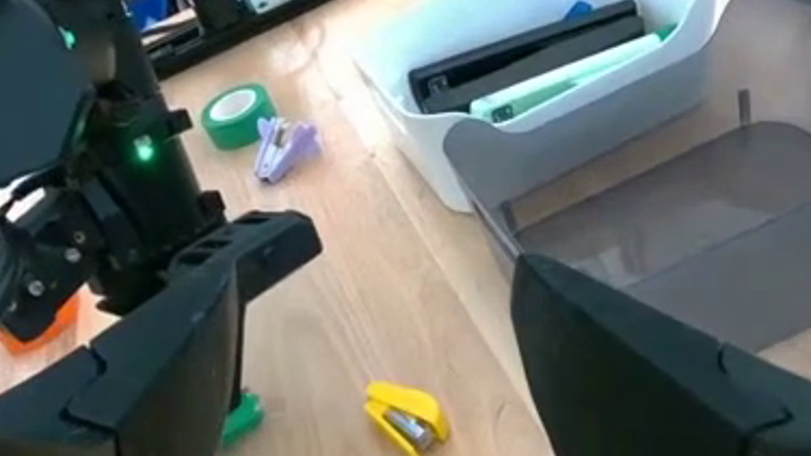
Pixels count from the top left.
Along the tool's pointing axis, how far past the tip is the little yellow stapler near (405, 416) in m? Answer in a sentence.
Only counting the approach direction, the little yellow stapler near (405, 416) is forward of the fingertip plane by 0.157 metres.

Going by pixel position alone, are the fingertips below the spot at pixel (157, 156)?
Yes.

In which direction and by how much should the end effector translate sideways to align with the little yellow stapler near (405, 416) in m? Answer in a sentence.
The lateral offset of the little yellow stapler near (405, 416) from the gripper fingertips is 0.033 metres right.

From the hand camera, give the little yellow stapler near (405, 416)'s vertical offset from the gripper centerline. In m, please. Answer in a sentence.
Looking through the wrist camera, the vertical separation between the gripper's forward line and the little yellow stapler near (405, 416) is 0.159 metres down.

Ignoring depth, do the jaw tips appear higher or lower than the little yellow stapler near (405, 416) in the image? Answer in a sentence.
The jaw tips are higher in the image.

